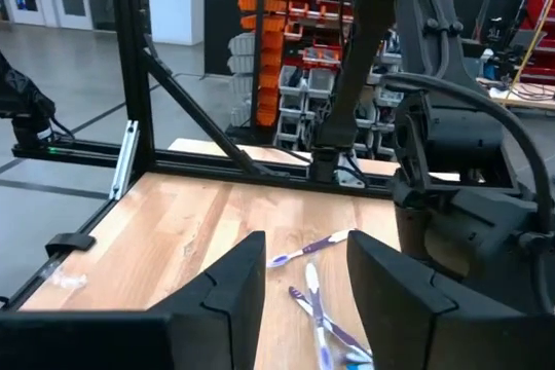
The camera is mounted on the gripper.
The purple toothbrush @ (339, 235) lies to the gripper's right.
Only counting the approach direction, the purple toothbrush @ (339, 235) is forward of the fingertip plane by 383 mm.
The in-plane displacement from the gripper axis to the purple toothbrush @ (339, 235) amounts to 96 mm to the right and 211 mm down.
